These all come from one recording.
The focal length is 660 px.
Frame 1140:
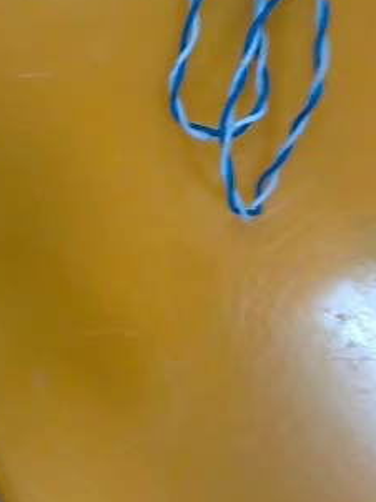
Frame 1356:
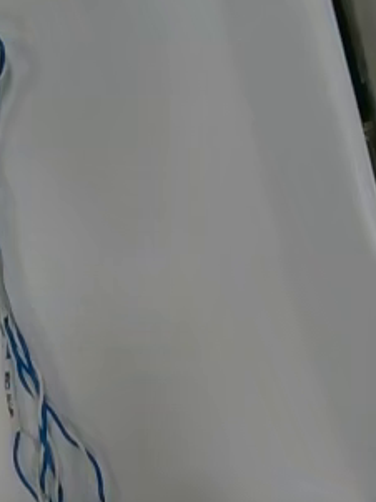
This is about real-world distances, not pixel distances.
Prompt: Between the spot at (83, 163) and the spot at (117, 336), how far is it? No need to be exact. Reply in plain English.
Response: distance from the spot at (117, 336) to the spot at (83, 163) is roughly 0.05 m

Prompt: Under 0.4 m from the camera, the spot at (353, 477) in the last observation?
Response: Yes

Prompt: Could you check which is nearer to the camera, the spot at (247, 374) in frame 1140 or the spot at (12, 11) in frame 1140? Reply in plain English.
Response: Between the spot at (247, 374) in frame 1140 and the spot at (12, 11) in frame 1140, the one more in the foreground is the spot at (12, 11) in frame 1140.

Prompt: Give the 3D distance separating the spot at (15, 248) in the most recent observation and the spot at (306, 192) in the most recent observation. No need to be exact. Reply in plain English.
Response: distance from the spot at (15, 248) in the most recent observation to the spot at (306, 192) in the most recent observation is roughly 0.07 m

